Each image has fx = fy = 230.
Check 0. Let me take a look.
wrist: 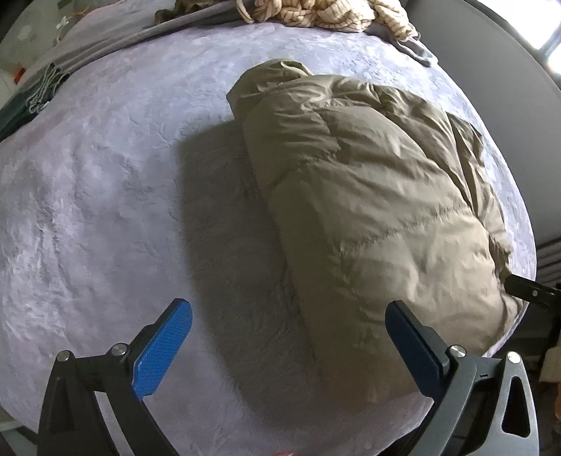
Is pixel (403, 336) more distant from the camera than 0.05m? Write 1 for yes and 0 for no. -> 1
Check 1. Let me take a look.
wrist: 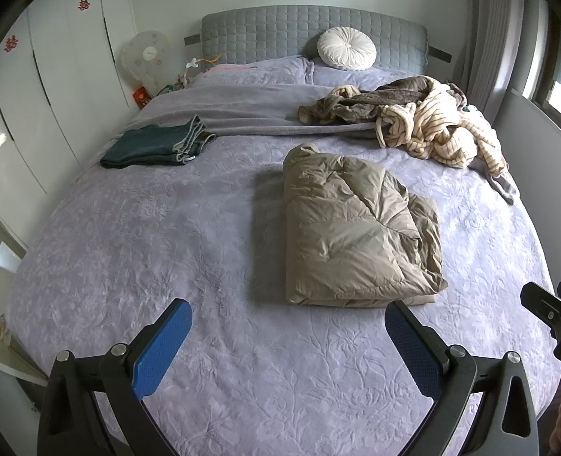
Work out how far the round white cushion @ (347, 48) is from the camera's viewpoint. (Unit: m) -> 1.063m
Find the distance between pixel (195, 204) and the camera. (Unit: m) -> 0.526m
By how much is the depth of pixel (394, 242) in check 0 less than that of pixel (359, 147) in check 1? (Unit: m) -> 0.523m
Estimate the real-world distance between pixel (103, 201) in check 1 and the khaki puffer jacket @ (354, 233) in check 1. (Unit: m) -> 0.697m
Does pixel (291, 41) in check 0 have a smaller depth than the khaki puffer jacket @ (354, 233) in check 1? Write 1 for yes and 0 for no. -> 0
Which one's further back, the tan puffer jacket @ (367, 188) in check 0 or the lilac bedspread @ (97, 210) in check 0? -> The lilac bedspread
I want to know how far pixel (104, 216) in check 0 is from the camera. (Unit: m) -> 0.225m
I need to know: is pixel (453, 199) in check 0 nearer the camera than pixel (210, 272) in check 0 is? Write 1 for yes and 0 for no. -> 1
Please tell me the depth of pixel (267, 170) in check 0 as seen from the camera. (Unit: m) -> 0.198m
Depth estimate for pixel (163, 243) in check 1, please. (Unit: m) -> 0.457m
